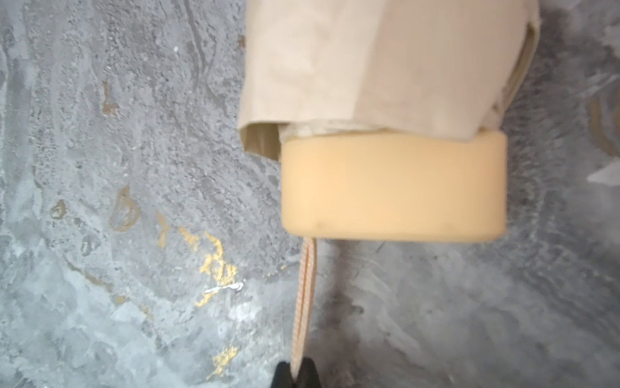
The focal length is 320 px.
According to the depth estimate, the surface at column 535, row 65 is 4 inches from the camera.
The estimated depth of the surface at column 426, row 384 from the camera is 4 inches.
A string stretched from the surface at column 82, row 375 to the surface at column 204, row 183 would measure 3 inches.
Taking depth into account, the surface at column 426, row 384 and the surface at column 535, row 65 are 4 inches apart.
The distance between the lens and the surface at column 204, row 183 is 4 inches.
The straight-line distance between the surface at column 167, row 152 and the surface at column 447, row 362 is 4 inches.
